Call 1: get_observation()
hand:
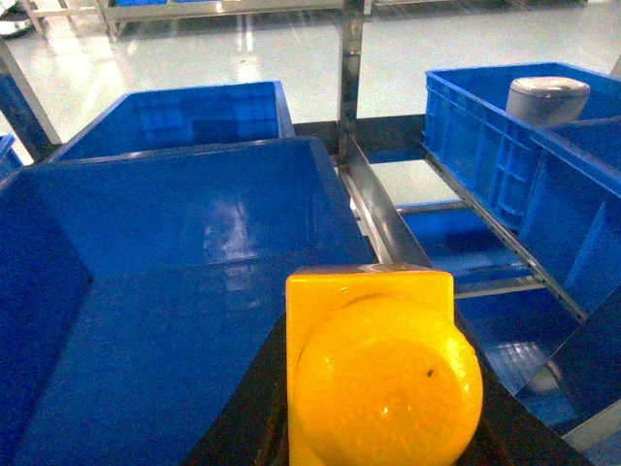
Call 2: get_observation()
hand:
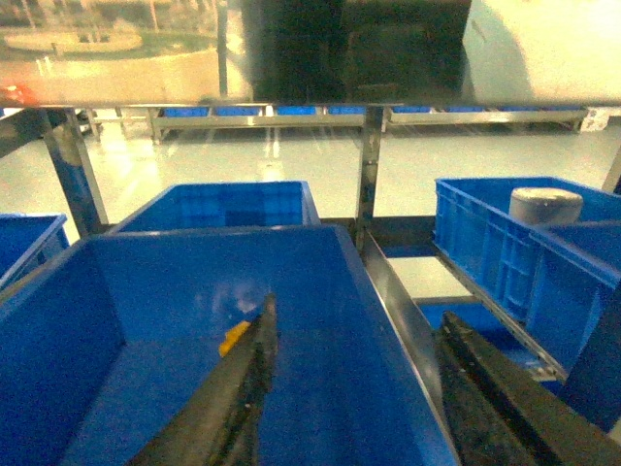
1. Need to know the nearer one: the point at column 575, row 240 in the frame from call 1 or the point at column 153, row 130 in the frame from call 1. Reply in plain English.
Going with the point at column 575, row 240 in the frame from call 1.
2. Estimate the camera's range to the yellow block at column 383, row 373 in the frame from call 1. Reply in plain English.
0.06 m, roughly.
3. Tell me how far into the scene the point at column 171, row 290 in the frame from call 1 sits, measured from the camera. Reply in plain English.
That's 0.51 m.
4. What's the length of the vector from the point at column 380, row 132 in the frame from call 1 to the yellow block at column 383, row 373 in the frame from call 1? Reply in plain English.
Close to 0.93 m.
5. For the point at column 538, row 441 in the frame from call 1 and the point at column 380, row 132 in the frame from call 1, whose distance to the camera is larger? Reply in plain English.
the point at column 380, row 132 in the frame from call 1
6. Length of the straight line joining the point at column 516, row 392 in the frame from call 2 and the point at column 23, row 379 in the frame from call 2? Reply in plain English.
Just about 0.45 m.
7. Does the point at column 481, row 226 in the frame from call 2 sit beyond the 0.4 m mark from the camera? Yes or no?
Yes
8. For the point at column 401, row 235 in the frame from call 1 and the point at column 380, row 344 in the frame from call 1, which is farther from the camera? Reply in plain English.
The point at column 401, row 235 in the frame from call 1 is further away.
